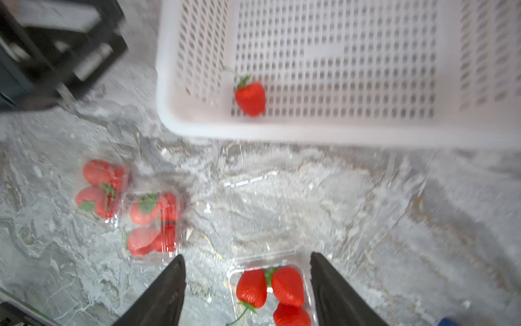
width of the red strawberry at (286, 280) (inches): 1.5
